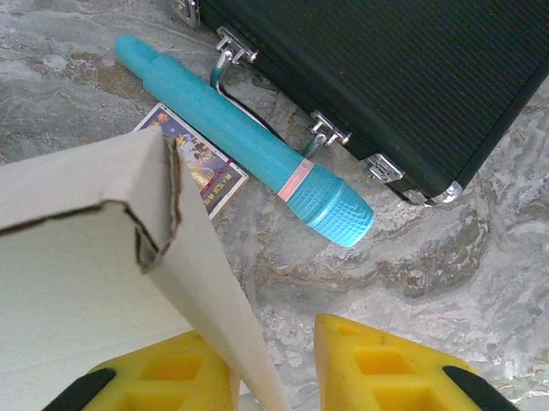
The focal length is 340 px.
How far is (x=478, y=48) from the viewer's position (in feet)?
0.794

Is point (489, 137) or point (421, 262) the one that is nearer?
point (489, 137)

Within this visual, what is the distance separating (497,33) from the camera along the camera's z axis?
0.245 m

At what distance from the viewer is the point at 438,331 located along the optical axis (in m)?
0.296

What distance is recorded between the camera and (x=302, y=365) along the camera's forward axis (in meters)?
0.276

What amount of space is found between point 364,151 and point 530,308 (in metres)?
0.226

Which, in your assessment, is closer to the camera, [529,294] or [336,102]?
[336,102]

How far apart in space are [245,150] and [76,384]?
0.202m

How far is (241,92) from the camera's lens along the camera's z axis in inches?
11.04

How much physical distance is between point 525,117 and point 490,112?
119 mm

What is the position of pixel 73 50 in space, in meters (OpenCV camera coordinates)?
(-0.161, -0.124, 0.263)

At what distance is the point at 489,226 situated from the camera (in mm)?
309

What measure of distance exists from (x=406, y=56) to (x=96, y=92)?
23.7cm

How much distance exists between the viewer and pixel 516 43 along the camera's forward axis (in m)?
0.247

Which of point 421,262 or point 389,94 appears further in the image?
point 421,262

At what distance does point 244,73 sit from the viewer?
28.1 cm

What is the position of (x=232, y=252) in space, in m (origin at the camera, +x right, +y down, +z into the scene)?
(-0.036, 0.038, 0.273)
